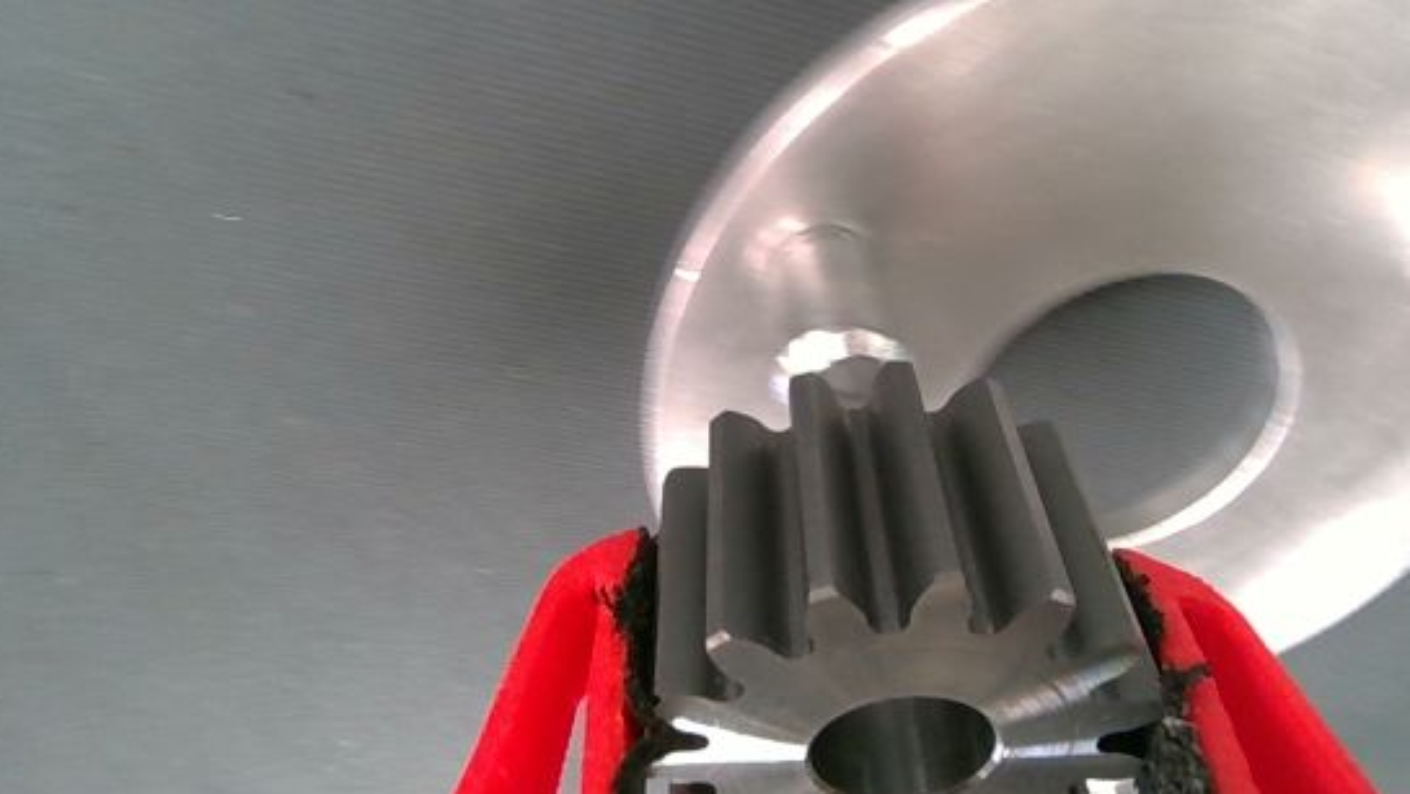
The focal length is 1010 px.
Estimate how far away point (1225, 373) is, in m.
0.152
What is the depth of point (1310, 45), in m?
0.117
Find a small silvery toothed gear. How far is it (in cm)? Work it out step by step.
Pixel: (904, 660)
Edge pixels: (661, 620), (1134, 620)
Size in the image = 1134 − 661 = 473 px
True size ≈ 3.6 cm
Depth = focal length × true size ÷ size in the image = 1010 × 3.6 ÷ 473 = 7.7 cm
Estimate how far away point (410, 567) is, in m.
0.156
